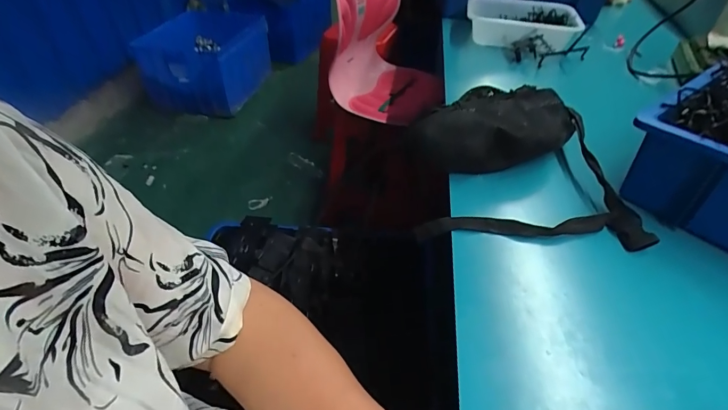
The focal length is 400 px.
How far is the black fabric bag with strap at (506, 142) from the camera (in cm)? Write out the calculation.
Endpoints: (413, 229), (658, 242)
True size ≈ 33.6 cm
Size in pixels = √((658 - 413)² + (242 - 229)²) = 245 px
Depth = focal length × true size / size in pixels = 400 × 33.6 / 245 = 54.9 cm
